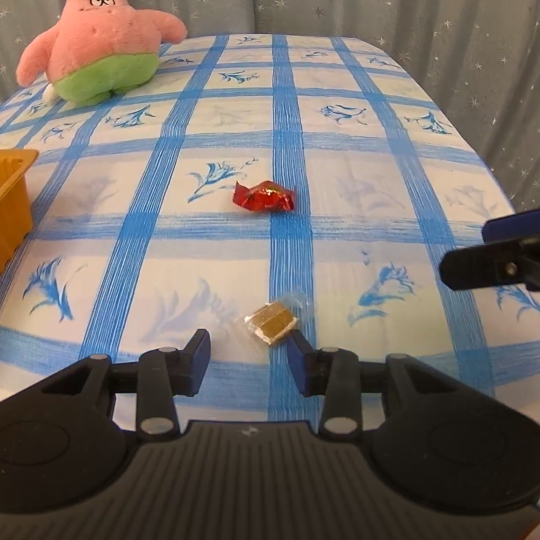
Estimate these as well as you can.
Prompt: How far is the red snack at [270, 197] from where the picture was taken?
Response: The red snack at [270, 197] has a depth from the camera of 22.0 cm.

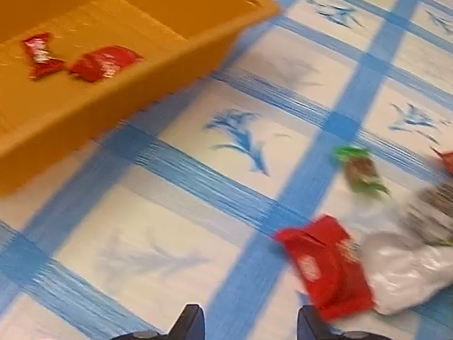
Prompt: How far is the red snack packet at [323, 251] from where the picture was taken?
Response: The red snack packet at [323, 251] has a depth from the camera of 25.4 cm.

